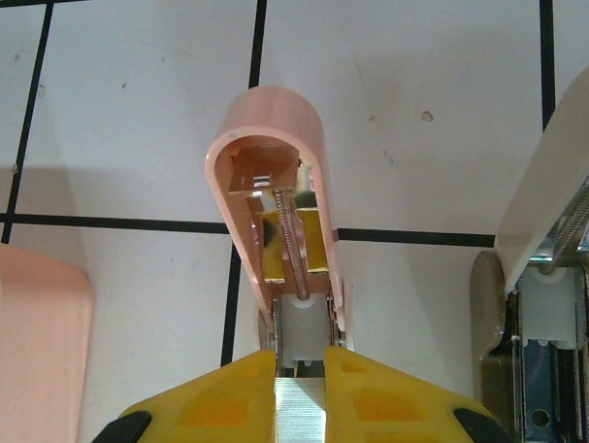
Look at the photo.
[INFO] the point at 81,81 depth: 16.1 cm
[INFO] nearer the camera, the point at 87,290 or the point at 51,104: the point at 87,290
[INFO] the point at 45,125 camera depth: 16.0 cm
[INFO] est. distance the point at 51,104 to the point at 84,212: 5.2 cm
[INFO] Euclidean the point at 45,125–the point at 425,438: 17.8 cm
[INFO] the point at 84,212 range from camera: 14.9 cm
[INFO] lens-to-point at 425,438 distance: 5.7 cm
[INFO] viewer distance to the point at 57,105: 16.1 cm
